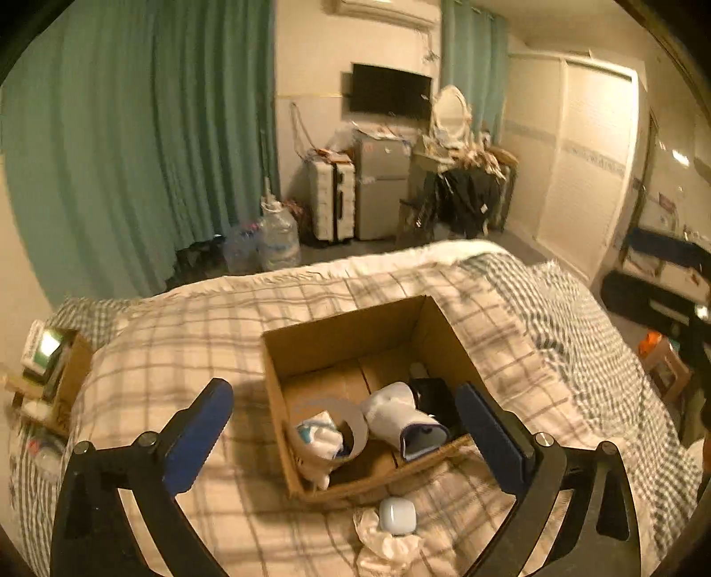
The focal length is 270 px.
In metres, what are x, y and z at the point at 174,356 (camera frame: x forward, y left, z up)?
(0.319, 0.236, -0.072)

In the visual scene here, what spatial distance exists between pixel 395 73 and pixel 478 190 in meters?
1.338

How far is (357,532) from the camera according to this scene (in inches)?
8.92

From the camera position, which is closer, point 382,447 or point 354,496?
point 354,496

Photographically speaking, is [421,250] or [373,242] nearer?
[421,250]

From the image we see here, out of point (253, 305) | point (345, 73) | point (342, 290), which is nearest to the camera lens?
point (253, 305)

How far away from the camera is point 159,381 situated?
278mm

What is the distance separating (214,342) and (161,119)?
6.710 ft

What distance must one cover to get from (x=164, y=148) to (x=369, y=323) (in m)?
2.114

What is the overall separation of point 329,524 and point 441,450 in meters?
0.165

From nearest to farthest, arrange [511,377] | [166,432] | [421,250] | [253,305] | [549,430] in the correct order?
1. [166,432]
2. [549,430]
3. [511,377]
4. [253,305]
5. [421,250]

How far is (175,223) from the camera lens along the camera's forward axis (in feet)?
5.991

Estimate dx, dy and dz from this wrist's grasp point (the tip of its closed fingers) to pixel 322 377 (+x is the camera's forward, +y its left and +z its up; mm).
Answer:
(247, 33, -69)

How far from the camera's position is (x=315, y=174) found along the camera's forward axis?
67.09 inches

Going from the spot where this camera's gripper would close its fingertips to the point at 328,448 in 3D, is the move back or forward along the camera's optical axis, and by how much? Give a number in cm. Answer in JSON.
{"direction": "forward", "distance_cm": 12.5}

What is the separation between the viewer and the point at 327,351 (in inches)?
14.16

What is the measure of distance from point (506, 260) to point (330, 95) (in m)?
1.963

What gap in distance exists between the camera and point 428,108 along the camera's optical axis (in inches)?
71.94

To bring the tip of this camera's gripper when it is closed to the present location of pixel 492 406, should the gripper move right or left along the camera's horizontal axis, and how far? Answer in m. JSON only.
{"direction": "right", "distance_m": 0.053}

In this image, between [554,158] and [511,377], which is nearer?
[511,377]

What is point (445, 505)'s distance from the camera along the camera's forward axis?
0.242 m

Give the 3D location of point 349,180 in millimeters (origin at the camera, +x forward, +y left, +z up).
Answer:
(1725, -21, 843)

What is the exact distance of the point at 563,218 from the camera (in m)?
1.763

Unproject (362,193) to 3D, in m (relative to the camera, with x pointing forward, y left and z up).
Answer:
(1.851, -0.118, 0.795)

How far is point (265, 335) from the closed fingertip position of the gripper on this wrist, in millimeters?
193

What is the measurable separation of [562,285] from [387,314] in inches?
21.57

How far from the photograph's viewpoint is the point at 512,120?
189.6 cm
